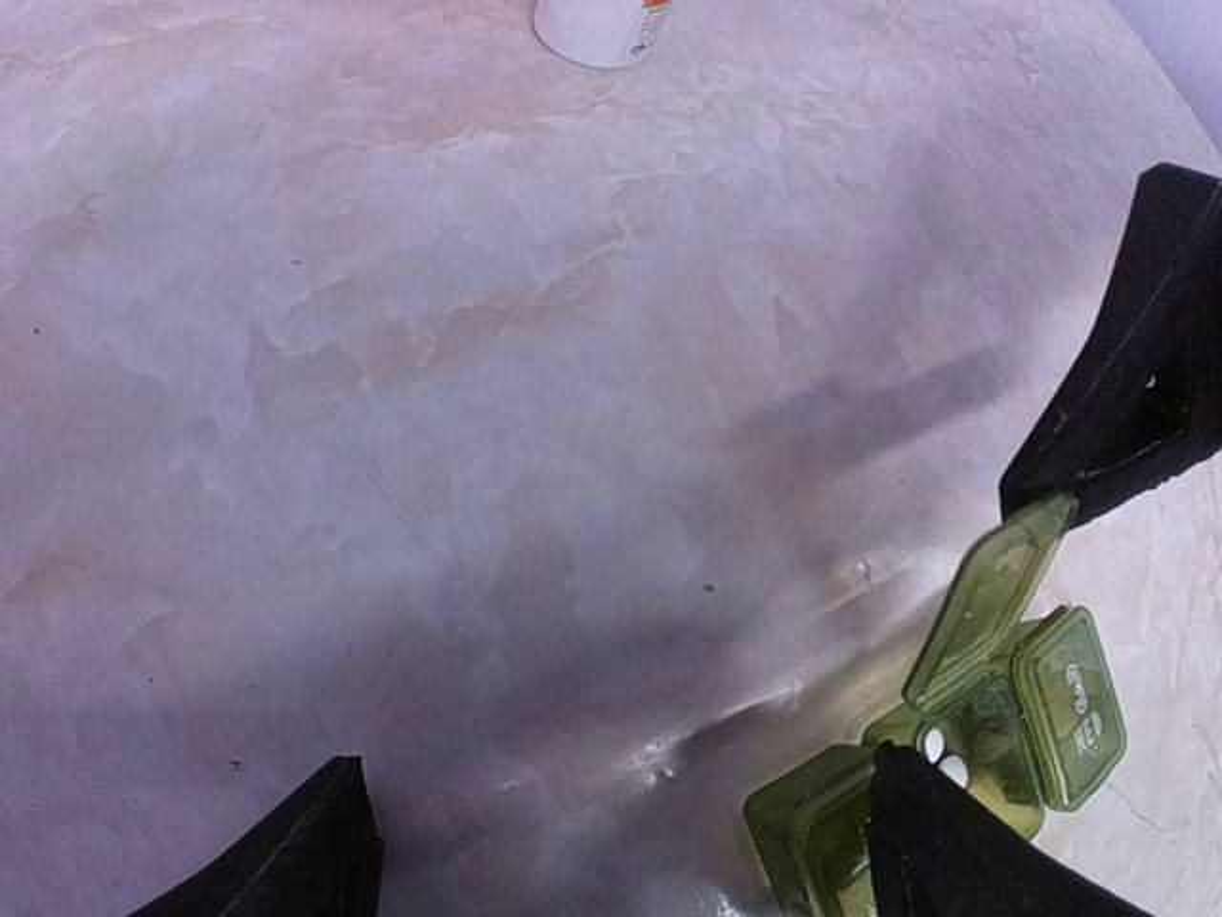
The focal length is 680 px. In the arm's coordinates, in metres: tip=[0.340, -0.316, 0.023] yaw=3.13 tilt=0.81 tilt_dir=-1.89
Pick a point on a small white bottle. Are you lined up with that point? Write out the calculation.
Small white bottle: at (596, 33)
Where the gripper would land if lowered vertically: (594, 778)
Gap right in the image ≈ -0.002 m
Gap up in the image ≈ 0.162 m
Image right, in the arm's axes = (cos(yaw), sin(yaw)) = (cos(3.13), sin(3.13)) = (-1.000, 0.012)
Image up, in the arm's axes = (-sin(yaw), cos(yaw)) = (-0.012, -1.000)
Move = gap right * image right + gap up * image up = -0.002 * (-1.000, 0.012) + 0.162 * (-0.012, -1.000) = (0.000, -0.162) m
New position = tip + move = (0.340, -0.316) + (0.000, -0.162) = (0.340, -0.478) m
Distance to move = sqrt(0.000^2 + (-0.162)^2) = 0.162 m
Lined up (within 0.02 m)? 0.162 >= 0.02, so no
